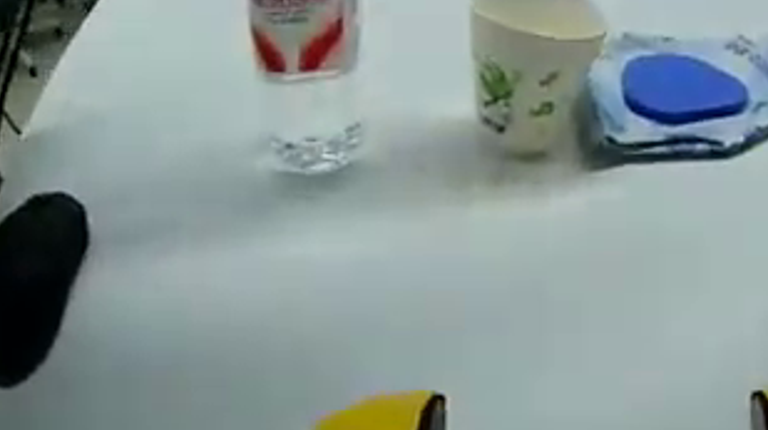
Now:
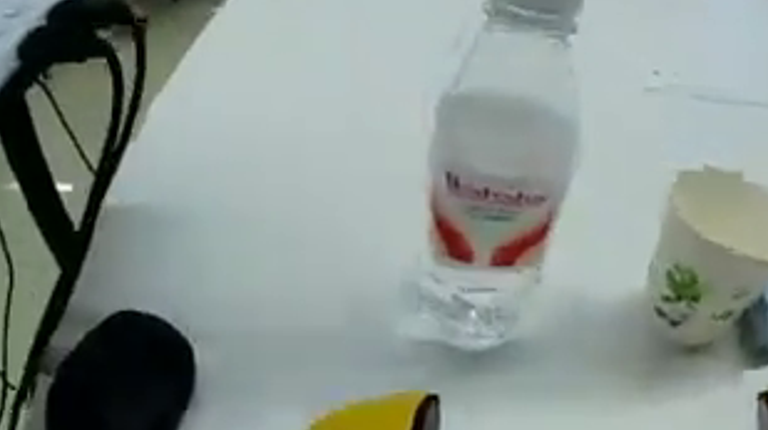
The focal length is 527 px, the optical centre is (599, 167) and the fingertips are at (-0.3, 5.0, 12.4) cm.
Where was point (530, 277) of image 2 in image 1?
[344, 84]
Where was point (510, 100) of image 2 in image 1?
out of view
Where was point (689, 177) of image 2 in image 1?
out of view
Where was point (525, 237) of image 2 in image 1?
[323, 36]
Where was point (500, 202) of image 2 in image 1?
[294, 4]
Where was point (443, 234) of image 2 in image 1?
[262, 53]
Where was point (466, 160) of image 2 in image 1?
out of view
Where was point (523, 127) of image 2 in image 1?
out of view
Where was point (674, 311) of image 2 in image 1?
[496, 115]
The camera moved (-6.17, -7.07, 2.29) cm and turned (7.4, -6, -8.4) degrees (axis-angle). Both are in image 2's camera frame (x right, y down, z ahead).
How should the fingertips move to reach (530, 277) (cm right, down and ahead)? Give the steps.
In image 1: (344, 84)
Lens distortion: too large to triangulate
Estimated depth ≈ 21.4 cm
Right of the camera = (x - centre x) * depth / focal length = (530 - 599) * 21.4 / 527 = -2.8 cm
Down from the camera = (y - centre y) * depth / focal length = (277 - 167) * 21.4 / 527 = 4.5 cm
From the fingertips = (right, down, depth) - fingertips = (-2.8, 4.5, 21.4) - (-0.3, 5.0, 12.4) = (-2.5, -0.5, 9.0) cm
Between the fingers? no
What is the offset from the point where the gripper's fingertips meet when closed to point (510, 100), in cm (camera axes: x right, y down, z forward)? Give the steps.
In image 1: out of view, so can't triangulate
Estimated depth ≈ 16.6 cm
Right of the camera = (x - centre x) * depth / focal length = (510 - 599) * 16.6 / 527 = -2.8 cm
Down from the camera = (y - centre y) * depth / focal length = (100 - 167) * 16.6 / 527 = -2.1 cm
From the fingertips = (right, down, depth) - fingertips = (-2.8, -2.1, 16.6) - (-0.3, 5.0, 12.4) = (-2.5, -7.1, 4.2) cm
Between the fingers? no
